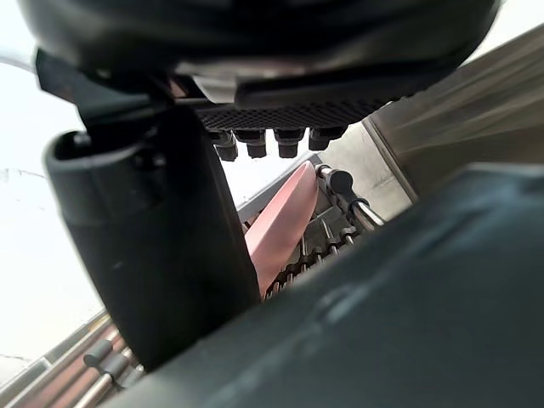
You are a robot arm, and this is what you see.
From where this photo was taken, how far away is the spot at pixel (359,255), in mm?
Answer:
64 millimetres
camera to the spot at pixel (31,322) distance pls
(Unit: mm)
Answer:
586 millimetres
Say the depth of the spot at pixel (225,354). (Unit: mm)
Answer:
53 millimetres
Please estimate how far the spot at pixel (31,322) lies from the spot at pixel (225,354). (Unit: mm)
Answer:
806 millimetres
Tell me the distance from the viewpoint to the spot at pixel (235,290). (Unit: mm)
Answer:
68 millimetres
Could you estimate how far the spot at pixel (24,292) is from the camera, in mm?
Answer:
576 millimetres
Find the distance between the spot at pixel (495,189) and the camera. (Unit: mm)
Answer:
88 millimetres
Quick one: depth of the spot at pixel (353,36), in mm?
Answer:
44 millimetres
